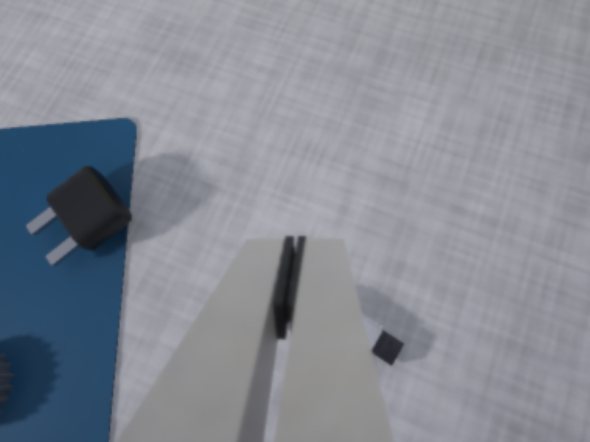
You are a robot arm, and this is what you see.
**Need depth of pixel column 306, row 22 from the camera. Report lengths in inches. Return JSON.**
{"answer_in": 11.3}

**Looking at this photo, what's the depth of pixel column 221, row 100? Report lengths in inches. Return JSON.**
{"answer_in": 11.2}

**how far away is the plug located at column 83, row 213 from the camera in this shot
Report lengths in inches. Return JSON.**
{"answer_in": 10.2}

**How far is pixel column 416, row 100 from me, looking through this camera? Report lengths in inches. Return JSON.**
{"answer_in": 10.3}

